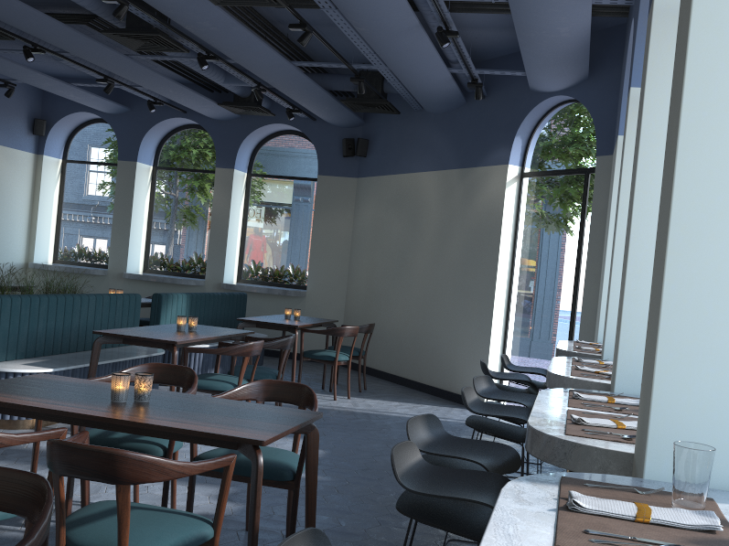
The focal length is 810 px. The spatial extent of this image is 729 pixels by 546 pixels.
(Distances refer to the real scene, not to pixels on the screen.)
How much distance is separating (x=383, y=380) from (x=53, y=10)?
579cm

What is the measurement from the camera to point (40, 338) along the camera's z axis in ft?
21.7

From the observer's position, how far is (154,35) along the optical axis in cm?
767

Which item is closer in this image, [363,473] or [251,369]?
[363,473]

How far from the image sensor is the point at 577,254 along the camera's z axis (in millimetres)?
7950

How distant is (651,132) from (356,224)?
8.24 metres

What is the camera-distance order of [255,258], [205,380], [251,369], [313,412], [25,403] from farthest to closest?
1. [255,258]
2. [251,369]
3. [205,380]
4. [313,412]
5. [25,403]

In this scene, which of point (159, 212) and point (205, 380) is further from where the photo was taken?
point (159, 212)

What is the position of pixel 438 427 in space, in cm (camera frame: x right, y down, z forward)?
(31, 64, 335)

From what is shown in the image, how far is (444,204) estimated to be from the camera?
9.65 m

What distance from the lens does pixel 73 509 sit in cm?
433

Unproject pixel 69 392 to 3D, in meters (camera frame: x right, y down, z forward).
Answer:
(-1.28, 0.52, 3.58)

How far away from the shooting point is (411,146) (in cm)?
1040

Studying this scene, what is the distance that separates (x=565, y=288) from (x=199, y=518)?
5831mm

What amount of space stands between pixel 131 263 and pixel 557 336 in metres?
7.14

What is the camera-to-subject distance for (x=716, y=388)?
1799mm

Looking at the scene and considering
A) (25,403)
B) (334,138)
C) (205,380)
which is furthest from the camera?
(334,138)

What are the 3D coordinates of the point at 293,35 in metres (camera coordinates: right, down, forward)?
(-0.79, -2.63, 9.04)

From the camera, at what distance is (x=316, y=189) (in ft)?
38.4

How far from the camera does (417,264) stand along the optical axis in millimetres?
10056

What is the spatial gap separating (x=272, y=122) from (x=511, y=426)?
28.1ft

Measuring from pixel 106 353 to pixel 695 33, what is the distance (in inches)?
248

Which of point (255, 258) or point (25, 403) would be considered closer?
point (25, 403)
